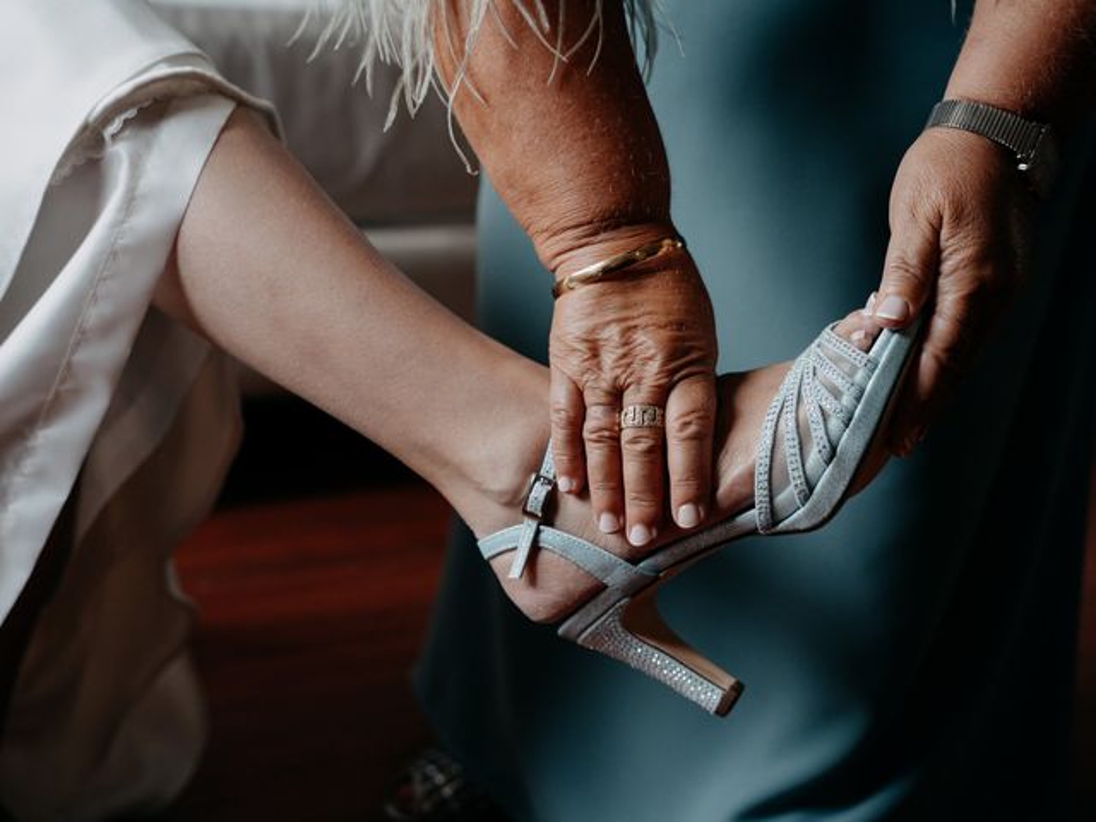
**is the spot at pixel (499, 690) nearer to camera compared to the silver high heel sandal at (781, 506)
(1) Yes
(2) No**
2

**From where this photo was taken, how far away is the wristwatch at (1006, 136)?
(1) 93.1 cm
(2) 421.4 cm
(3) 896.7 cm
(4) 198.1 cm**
1

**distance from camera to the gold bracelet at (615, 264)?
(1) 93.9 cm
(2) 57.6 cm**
1

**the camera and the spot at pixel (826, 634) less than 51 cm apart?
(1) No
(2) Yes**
1

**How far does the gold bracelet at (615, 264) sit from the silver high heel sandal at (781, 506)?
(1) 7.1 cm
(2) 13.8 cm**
2

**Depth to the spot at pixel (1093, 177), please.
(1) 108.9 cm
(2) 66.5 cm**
1

